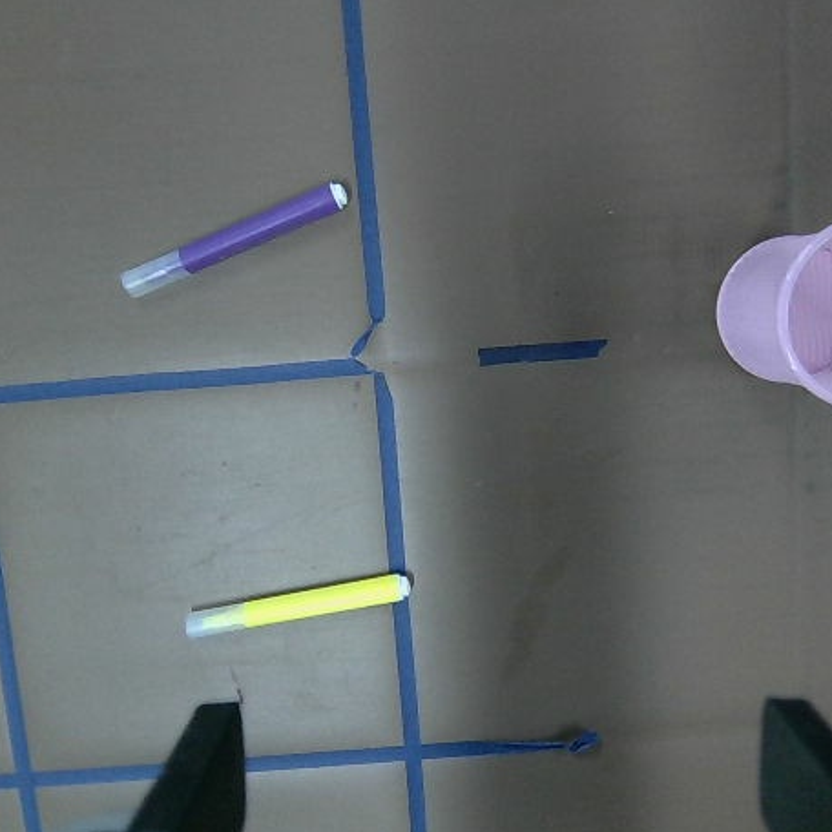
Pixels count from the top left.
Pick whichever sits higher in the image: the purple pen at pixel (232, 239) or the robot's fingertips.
The purple pen at pixel (232, 239)

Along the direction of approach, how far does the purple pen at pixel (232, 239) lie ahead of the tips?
322 mm

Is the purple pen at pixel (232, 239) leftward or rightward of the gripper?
Left

